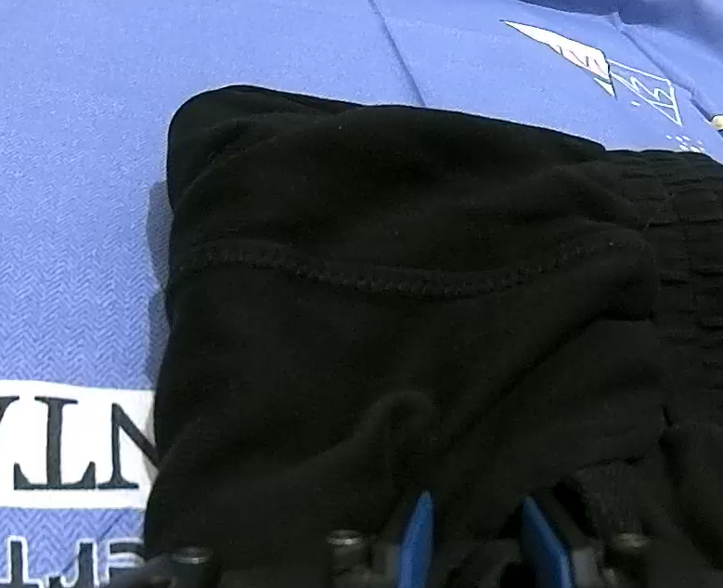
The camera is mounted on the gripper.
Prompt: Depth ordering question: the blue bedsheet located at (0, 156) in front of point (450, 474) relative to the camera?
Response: No

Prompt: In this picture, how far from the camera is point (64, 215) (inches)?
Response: Point (64, 215) has a depth from the camera of 8.4in.

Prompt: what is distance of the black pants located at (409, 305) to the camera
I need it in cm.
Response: From where the picture was taken, the black pants located at (409, 305) is about 16.0cm away.

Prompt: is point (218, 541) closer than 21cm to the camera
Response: Yes

